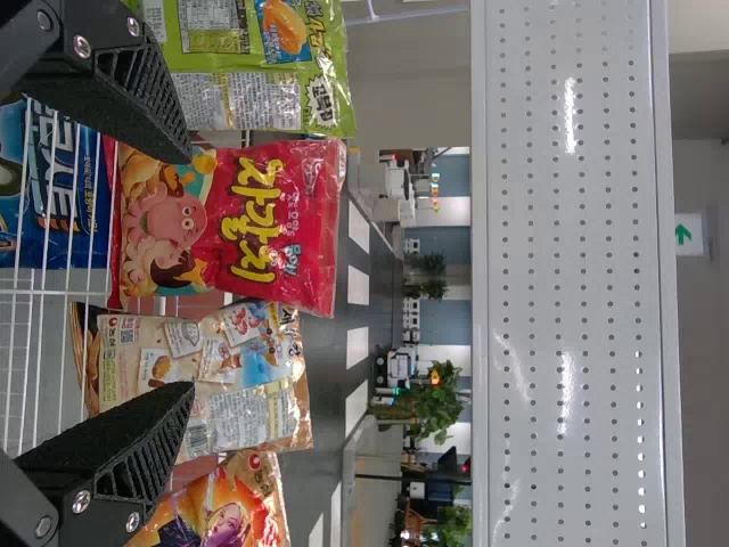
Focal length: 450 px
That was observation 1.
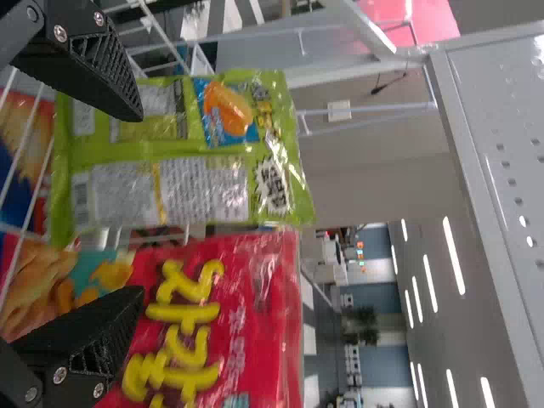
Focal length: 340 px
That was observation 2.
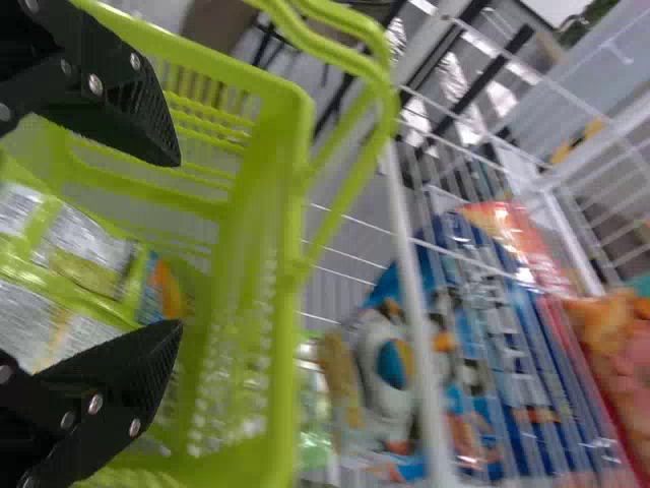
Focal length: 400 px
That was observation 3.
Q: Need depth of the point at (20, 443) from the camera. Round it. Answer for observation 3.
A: Looks like 4 inches.
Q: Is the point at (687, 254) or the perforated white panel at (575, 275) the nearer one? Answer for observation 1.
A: The perforated white panel at (575, 275), I think.
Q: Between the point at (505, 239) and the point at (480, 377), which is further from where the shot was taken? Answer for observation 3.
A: The point at (505, 239), I'd say.
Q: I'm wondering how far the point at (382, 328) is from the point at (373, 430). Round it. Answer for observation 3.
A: Roughly 4 inches in a straight line.
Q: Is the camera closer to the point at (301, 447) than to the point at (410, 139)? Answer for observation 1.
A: Yes
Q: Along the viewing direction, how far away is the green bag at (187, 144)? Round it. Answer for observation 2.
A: It's about 11 inches away.
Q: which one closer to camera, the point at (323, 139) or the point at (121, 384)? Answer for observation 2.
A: I'd say the point at (121, 384).
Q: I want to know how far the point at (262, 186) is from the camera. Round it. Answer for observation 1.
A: The camera is 17 inches from the point at (262, 186).
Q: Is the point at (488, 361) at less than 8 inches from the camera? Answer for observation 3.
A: No
